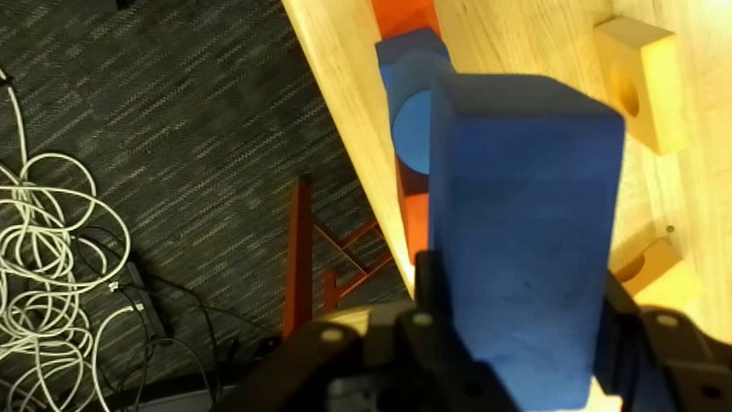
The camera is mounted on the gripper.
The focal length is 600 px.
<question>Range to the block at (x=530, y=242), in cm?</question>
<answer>Somewhere near 13.1 centimetres.</answer>
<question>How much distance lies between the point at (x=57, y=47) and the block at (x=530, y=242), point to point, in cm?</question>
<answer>Estimated: 145.7 centimetres.</answer>
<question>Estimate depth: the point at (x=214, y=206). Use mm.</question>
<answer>It's roughly 1537 millimetres from the lens.</answer>
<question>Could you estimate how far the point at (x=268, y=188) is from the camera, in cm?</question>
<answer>Estimated at 152.3 centimetres.</answer>
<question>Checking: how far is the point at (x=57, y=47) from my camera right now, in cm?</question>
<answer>I'd say 135.6 centimetres.</answer>
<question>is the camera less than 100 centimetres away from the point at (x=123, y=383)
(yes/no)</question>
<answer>No.</answer>
